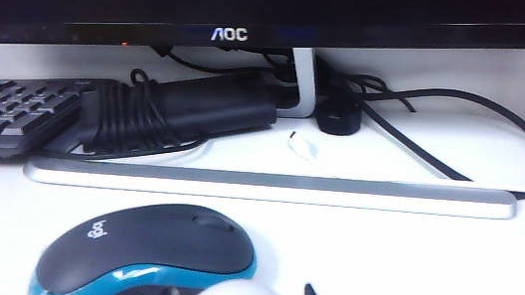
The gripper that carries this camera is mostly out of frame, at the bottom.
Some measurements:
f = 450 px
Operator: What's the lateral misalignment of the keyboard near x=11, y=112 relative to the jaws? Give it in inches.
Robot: 7.9 inches left
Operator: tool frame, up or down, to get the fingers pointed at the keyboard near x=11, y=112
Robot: down
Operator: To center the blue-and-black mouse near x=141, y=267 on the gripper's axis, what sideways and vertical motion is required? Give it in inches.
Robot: 1.9 inches left, 2.5 inches down
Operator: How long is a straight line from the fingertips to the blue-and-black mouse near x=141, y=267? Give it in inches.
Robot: 3.9 inches
